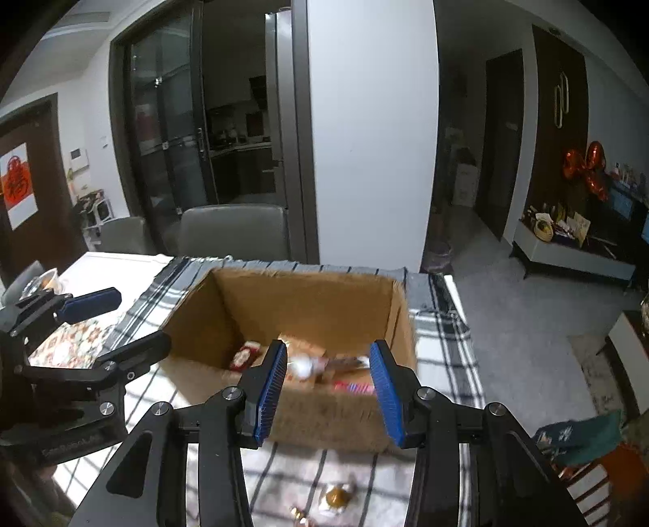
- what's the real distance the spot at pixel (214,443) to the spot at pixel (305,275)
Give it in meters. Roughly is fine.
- Approx. 0.24 metres
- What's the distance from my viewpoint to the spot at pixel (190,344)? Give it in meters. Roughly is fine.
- Approx. 0.25 metres
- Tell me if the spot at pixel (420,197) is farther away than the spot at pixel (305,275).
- Yes
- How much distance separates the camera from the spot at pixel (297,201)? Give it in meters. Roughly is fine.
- Approx. 1.41 metres
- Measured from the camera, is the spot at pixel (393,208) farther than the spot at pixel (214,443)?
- Yes
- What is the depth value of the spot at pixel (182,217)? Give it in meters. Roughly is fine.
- Approx. 0.66 metres
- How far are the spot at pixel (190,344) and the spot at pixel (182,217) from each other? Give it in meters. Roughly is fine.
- Approx. 0.57 metres
